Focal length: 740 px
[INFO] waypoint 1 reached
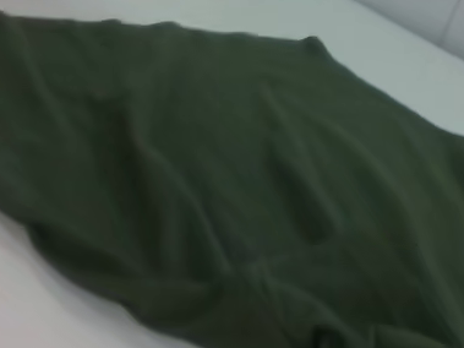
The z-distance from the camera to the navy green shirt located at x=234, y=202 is 479mm.
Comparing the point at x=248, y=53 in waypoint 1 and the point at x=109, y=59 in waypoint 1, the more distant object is the point at x=248, y=53 in waypoint 1.
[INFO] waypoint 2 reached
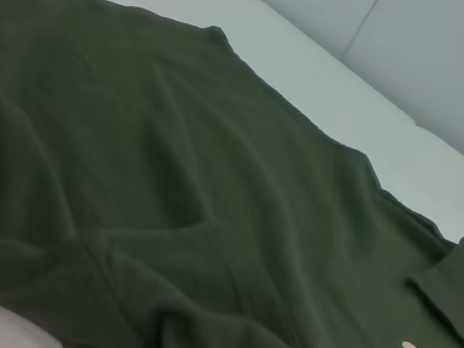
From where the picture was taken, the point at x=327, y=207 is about 574mm away.
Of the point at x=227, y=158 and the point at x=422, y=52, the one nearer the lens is the point at x=227, y=158.
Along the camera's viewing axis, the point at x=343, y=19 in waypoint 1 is 1055mm out.
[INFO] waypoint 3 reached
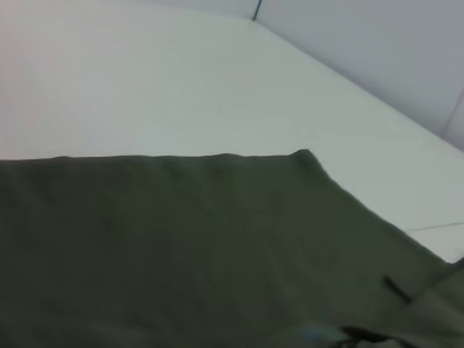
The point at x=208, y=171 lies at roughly 638mm from the camera.
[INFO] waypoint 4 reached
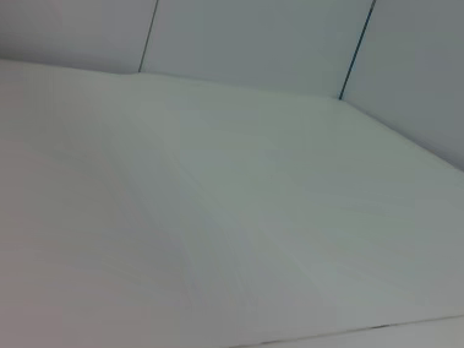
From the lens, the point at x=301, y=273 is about 625mm away.
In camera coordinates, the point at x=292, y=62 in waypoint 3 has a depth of 1090mm.
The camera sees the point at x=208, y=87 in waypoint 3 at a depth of 850mm.
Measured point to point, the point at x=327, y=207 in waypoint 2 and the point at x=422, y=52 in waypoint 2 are 550mm apart.
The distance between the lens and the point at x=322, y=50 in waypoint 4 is 1218mm.
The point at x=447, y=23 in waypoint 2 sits 1024mm from the camera.
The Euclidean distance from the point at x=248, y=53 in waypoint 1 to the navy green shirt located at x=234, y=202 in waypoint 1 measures 315mm.
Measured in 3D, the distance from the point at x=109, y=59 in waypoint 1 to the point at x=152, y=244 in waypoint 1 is 265mm.
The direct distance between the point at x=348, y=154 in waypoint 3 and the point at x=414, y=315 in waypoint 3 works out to 304mm.
